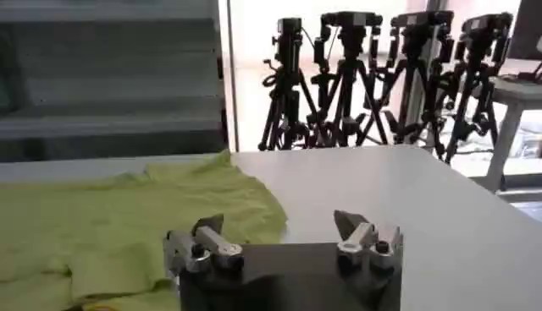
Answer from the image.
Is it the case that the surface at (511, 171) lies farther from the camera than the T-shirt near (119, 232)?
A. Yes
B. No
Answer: A
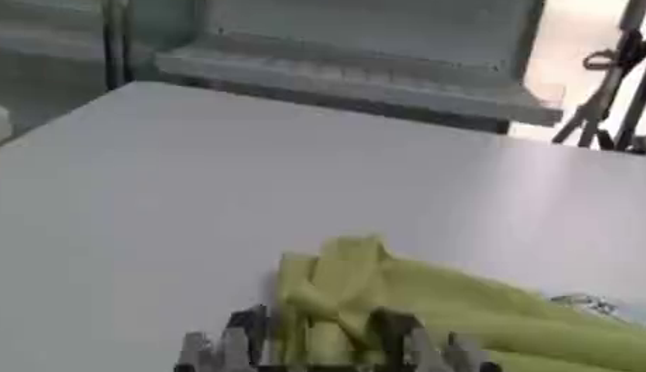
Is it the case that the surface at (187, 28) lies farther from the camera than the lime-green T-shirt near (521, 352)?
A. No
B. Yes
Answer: B
